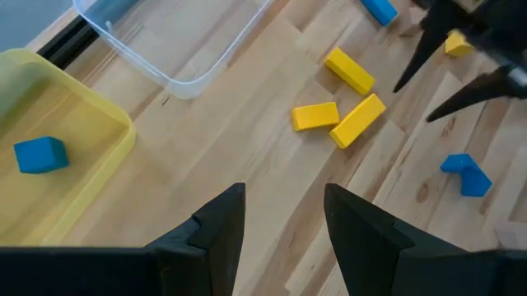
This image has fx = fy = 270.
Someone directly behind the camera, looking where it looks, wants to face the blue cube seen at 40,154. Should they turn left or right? Left
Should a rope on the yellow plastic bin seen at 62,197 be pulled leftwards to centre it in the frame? No
